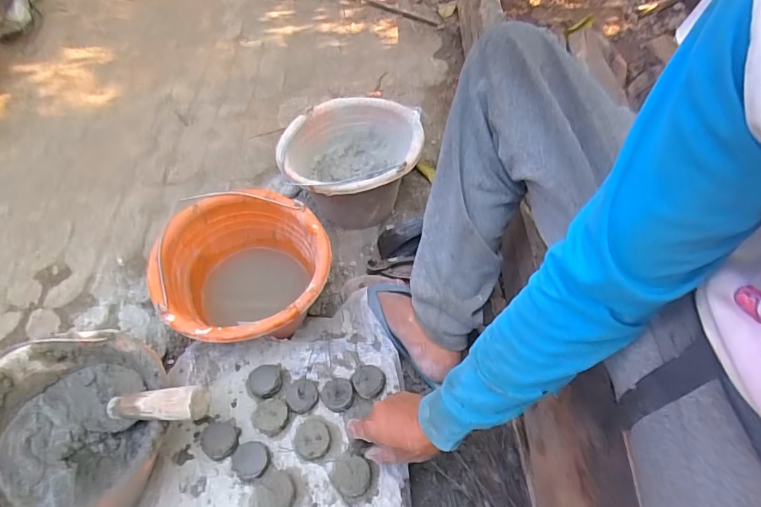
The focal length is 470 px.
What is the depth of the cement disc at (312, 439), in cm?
59.8
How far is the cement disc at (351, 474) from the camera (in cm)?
57.6
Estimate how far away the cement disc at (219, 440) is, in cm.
60.4
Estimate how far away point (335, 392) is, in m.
0.629
